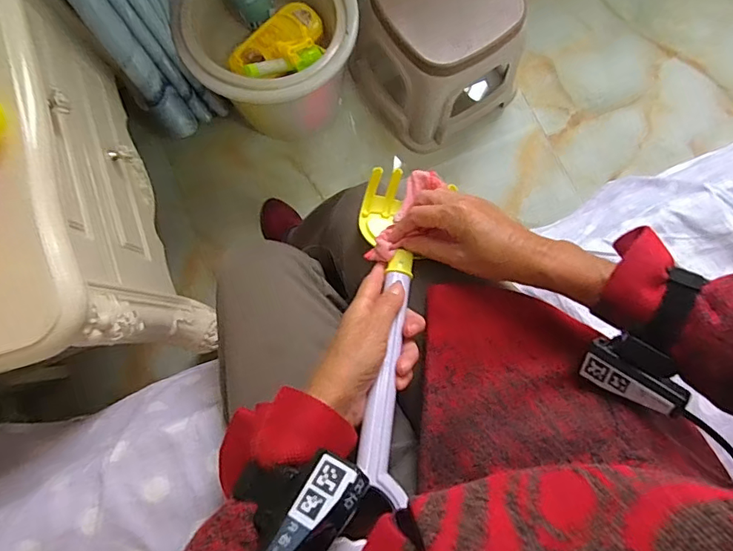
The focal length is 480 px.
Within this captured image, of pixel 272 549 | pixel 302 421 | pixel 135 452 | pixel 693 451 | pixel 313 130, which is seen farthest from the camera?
pixel 313 130

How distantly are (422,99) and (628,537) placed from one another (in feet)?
2.635

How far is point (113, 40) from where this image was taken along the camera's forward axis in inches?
26.80

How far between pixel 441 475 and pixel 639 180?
0.505 meters

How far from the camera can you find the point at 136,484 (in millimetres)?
450

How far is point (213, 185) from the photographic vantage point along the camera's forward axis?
1.015 metres

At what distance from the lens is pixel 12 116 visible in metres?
0.399

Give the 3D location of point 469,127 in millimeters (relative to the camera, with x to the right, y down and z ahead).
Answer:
(227, -327, 1025)

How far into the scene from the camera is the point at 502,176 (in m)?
1.021

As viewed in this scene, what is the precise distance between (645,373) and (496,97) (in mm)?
821

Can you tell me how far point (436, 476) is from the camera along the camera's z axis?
0.330 m

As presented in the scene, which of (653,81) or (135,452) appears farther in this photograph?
(653,81)

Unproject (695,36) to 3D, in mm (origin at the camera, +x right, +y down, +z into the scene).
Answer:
(754, -547, 1037)

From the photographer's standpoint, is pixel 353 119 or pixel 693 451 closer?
pixel 693 451

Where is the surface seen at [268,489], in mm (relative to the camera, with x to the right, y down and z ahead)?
(-58, 128, 298)

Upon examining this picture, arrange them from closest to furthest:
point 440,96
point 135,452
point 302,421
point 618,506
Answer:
point 618,506, point 302,421, point 135,452, point 440,96

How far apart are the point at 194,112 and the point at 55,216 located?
1.963ft

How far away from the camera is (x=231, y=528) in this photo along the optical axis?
0.953 ft

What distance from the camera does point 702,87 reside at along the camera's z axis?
1012 mm

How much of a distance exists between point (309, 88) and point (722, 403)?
0.739 meters

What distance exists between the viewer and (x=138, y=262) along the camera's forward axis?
0.669 meters

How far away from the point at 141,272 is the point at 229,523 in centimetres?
46.2

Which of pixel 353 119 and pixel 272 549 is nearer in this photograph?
pixel 272 549
